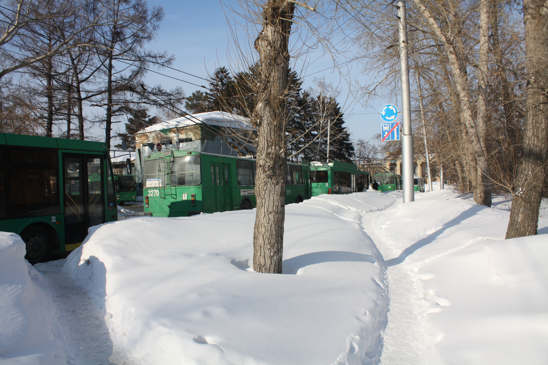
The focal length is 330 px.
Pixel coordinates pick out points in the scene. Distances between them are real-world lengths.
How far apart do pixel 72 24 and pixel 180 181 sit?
10.7 metres

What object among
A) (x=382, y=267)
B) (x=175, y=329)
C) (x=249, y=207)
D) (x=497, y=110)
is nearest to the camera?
(x=175, y=329)

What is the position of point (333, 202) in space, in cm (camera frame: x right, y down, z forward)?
(294, 97, 1639)

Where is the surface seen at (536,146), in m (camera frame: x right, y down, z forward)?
(4.45, -0.62, 5.62)

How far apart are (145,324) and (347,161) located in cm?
4766

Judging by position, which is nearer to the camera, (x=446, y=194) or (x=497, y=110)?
(x=497, y=110)

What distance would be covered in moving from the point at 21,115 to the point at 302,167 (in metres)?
15.7

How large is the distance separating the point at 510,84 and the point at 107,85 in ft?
68.6

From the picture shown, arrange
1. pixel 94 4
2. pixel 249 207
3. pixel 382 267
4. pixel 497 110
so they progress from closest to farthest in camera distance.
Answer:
pixel 382 267
pixel 497 110
pixel 249 207
pixel 94 4

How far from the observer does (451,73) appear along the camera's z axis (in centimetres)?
1186

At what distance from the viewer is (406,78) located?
10.9 meters

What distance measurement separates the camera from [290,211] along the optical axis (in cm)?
1099

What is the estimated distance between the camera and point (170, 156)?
12.5m

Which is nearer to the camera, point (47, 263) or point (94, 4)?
point (47, 263)

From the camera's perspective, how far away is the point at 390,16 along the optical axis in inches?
401

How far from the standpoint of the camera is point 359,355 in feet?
10.2

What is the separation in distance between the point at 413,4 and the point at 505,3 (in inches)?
98.7

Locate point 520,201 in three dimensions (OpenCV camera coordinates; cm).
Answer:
(430, 33, 578)

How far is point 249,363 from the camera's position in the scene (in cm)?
263

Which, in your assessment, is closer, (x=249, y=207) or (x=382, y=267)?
(x=382, y=267)

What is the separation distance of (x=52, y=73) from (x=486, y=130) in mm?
20180

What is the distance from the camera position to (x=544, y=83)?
18.1ft

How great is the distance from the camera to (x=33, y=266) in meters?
6.59
